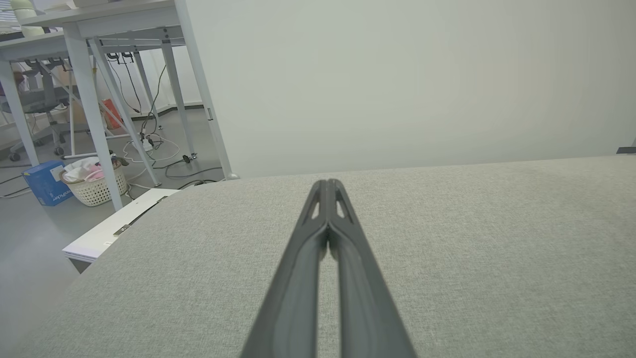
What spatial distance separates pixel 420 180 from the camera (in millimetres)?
427

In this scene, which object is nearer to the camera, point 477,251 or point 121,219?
point 477,251

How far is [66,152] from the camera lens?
6.455 ft

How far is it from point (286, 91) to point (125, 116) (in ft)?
3.359

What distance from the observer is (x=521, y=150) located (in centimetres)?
65.6

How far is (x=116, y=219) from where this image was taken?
75.9 centimetres

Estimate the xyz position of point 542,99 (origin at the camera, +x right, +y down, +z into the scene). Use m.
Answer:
(0.565, -0.178, 0.590)

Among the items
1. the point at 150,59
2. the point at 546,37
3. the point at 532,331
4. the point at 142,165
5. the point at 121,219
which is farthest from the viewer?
the point at 150,59

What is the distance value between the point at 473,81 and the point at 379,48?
244mm

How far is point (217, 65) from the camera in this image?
628 millimetres

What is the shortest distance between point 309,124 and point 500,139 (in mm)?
524

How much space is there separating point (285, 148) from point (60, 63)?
2332 millimetres

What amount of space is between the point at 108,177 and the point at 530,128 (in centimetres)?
147.4

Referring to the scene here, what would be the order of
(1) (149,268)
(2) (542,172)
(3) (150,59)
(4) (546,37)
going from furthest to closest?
(3) (150,59), (4) (546,37), (2) (542,172), (1) (149,268)

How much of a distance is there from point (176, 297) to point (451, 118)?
0.689 metres

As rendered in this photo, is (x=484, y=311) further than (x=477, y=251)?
No

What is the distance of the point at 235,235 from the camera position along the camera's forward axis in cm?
33.8

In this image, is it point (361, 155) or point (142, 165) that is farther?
point (142, 165)

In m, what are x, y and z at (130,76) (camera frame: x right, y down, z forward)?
(-1.922, -0.959, 2.418)

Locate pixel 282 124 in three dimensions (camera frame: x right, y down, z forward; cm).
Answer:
(-9.9, -12.9, 68.9)

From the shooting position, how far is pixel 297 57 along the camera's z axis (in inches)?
23.63

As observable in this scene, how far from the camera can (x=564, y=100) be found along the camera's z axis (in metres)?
0.585

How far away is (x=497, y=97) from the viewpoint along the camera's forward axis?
1.964ft
